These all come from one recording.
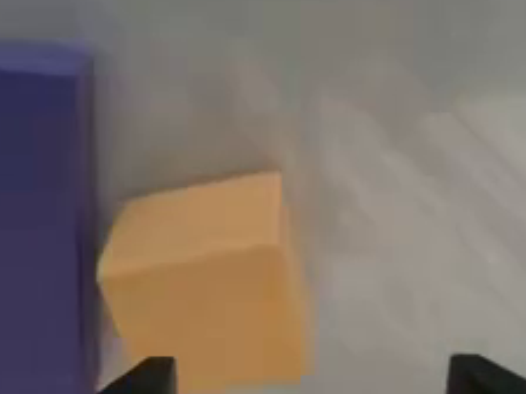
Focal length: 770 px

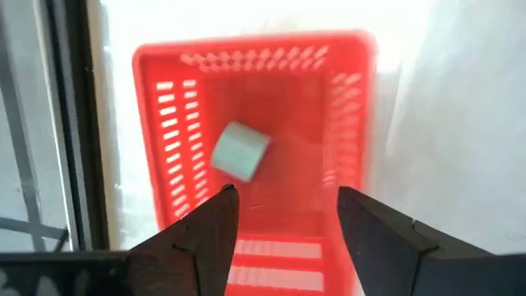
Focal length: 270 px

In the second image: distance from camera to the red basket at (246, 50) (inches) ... 5
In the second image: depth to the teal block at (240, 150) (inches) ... 7
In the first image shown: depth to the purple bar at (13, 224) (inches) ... 5
